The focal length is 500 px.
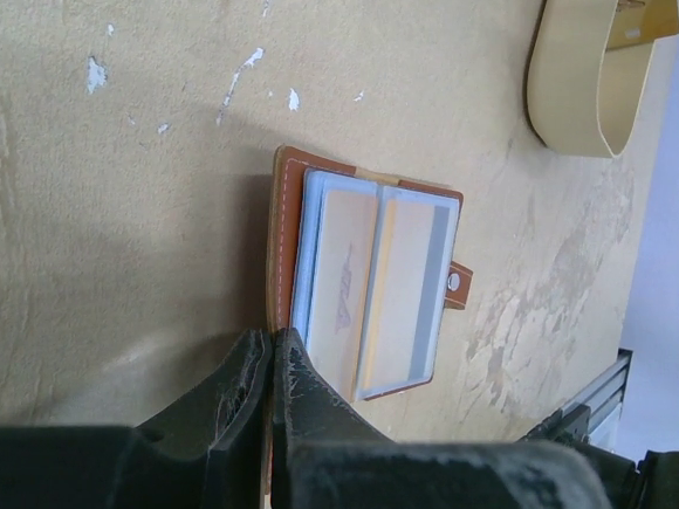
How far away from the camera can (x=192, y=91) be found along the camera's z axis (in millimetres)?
145

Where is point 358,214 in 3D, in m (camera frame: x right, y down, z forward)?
(0.006, -0.013, 0.172)

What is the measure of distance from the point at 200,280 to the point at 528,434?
15.36 inches

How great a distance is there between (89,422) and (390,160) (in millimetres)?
157

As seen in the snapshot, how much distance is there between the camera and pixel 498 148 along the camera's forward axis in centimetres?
30.8

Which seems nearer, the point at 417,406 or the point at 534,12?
the point at 417,406

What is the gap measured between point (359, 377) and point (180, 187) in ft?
0.34

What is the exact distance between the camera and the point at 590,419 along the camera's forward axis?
60.1cm

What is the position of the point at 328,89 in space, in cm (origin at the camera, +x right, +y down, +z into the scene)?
(-0.5, -6.2, 18.9)

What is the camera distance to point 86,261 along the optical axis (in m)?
0.13

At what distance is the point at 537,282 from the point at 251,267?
0.964ft

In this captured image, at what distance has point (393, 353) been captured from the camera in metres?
0.22

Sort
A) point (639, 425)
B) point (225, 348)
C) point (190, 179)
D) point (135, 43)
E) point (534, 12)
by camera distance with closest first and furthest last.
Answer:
point (135, 43) → point (190, 179) → point (225, 348) → point (534, 12) → point (639, 425)

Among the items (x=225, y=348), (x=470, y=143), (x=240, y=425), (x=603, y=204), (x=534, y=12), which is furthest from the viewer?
(x=603, y=204)

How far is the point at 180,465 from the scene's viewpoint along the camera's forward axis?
0.135 ft

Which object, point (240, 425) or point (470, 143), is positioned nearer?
point (240, 425)

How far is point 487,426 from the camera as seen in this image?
0.38 metres

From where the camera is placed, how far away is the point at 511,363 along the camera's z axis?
0.39 meters

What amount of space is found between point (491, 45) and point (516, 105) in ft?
0.17

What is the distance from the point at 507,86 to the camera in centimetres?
30.3

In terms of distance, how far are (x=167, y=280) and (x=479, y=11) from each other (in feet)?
0.70

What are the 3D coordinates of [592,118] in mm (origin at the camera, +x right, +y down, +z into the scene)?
(146, -78, 301)

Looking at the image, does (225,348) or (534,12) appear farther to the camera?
(534,12)
